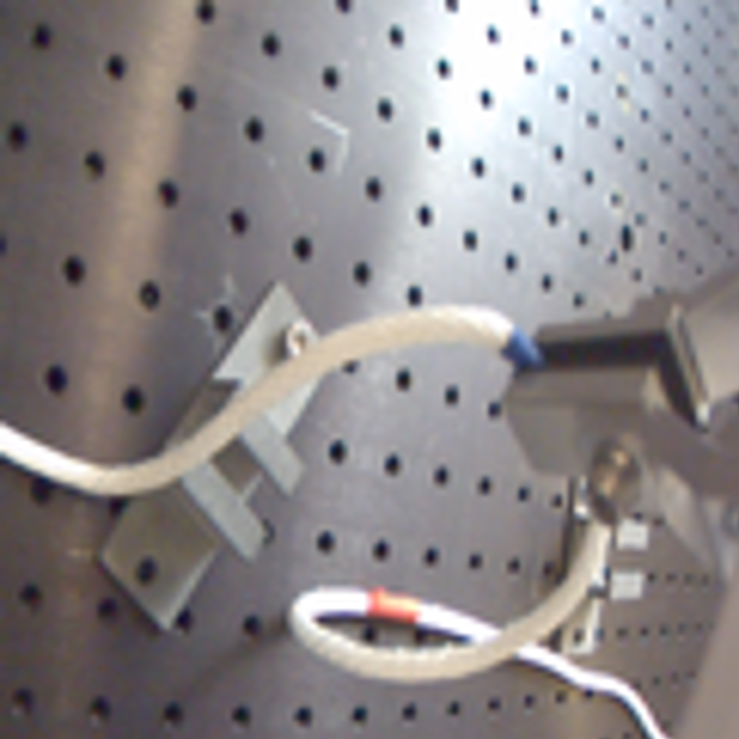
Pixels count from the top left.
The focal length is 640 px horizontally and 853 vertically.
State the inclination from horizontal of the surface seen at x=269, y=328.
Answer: 3°
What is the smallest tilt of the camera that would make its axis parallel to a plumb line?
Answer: 34°
